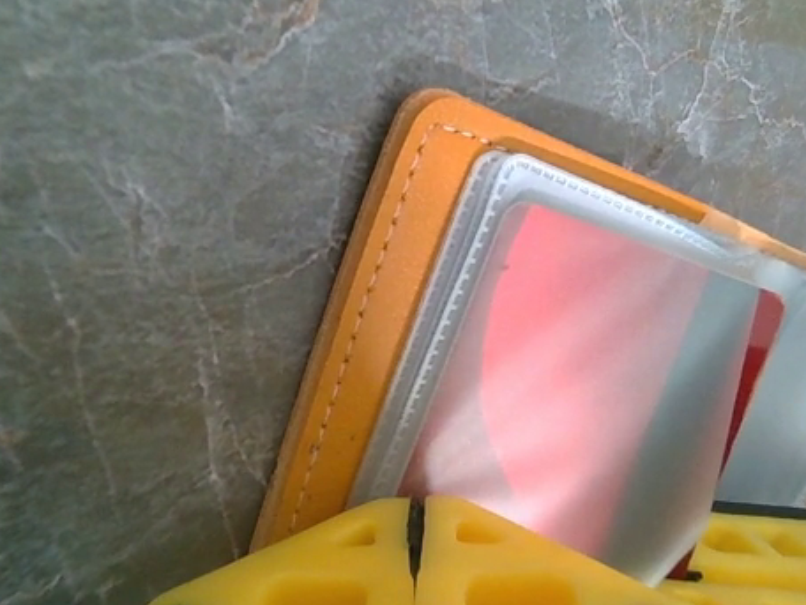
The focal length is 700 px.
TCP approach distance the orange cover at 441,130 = 0.009 metres.
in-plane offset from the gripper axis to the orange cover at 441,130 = Right 0.003 metres, up 0.053 metres.
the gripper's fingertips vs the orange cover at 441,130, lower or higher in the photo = Lower.
